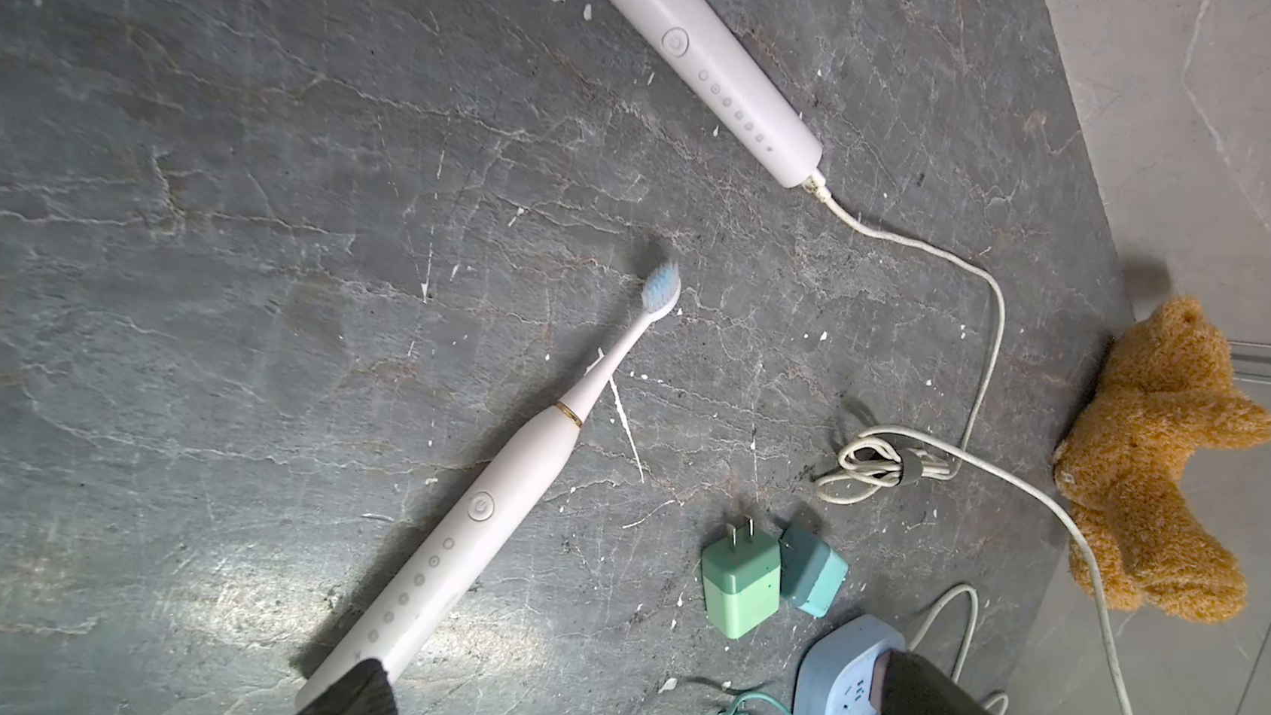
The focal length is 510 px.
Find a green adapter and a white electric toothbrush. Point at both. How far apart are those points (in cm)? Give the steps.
Green adapter: pixel (741, 560), depth ≈ 27.6 cm
White electric toothbrush: pixel (459, 547), depth ≈ 18.8 cm
Gap across the image ≈ 12.6 cm
Depth gap = 27.6 - 18.8 = 8.8 cm
Straight-line distance = √(gap across the image² + depth gap²) = √(12.6² + 8.8²) = 15.4 cm
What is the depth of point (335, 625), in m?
0.191
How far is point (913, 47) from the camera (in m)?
0.299
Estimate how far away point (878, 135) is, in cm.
29.8
